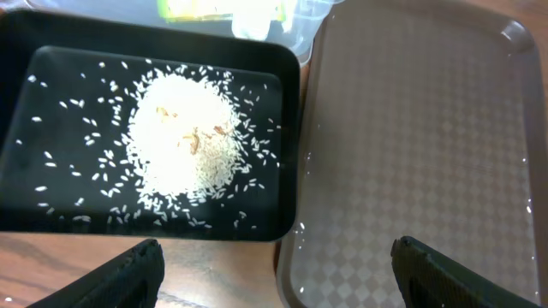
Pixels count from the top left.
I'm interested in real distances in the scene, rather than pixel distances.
(1) what is distance between point 53,228 and point 313,287
Solution: About 9.3 inches
(2) Range to point 256,165?
Solution: About 11.1 inches
(3) Could you figure out which of point 313,287 and point 298,35 is farther away?
Solution: Point 298,35
(4) Tell me the distance between point 264,151 and point 229,237.
Solution: About 3.5 inches
(5) Would you say point 264,151 sits under 15 inches away from the camera?
Solution: Yes
(6) Along the viewing direction, how far away is point 229,237?
Solution: About 10.1 inches
